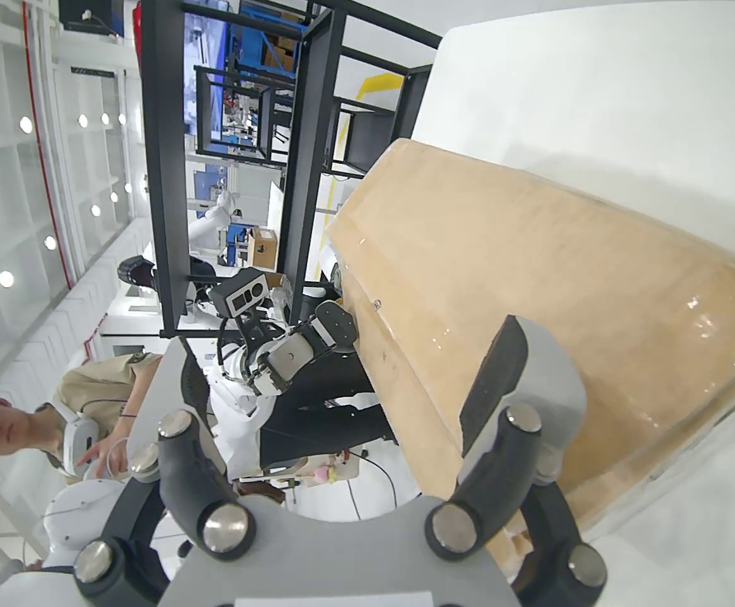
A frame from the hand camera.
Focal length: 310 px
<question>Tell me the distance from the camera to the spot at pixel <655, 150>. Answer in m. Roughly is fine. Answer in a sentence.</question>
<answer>I'd say 0.24m.</answer>
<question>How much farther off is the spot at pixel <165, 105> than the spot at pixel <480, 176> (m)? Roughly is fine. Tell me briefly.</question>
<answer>Roughly 0.42m.</answer>
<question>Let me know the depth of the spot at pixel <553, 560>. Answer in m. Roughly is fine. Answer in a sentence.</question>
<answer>The camera is 0.06m from the spot at pixel <553, 560>.</answer>
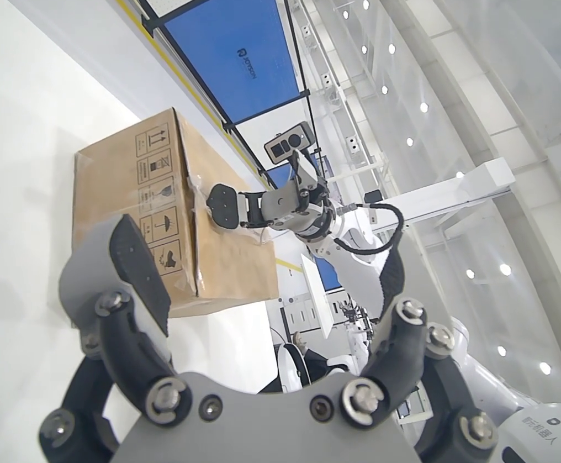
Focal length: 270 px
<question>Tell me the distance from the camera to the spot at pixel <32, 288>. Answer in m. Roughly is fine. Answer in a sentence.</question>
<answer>I'd say 0.25m.</answer>
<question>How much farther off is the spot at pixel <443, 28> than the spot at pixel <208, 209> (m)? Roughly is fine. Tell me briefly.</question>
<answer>Roughly 4.75m.</answer>
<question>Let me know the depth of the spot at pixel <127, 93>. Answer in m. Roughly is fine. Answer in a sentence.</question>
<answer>The camera is 1.46m from the spot at pixel <127, 93>.</answer>
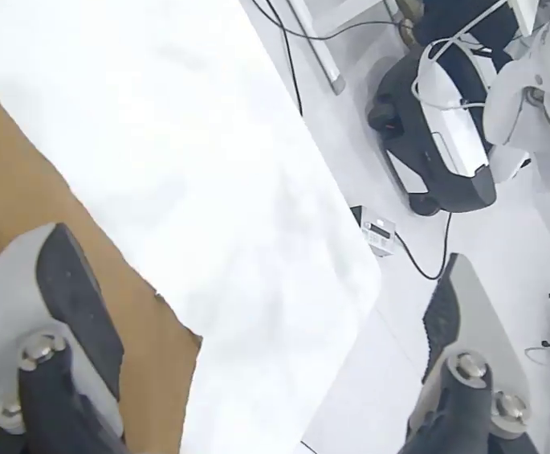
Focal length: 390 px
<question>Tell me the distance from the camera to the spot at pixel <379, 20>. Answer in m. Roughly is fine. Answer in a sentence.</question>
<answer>I'd say 1.79m.</answer>
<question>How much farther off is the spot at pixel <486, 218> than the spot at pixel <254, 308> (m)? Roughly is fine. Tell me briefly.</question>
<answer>Roughly 2.24m.</answer>
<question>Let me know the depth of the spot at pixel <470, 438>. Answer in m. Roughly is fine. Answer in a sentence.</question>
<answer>The camera is 0.07m from the spot at pixel <470, 438>.</answer>
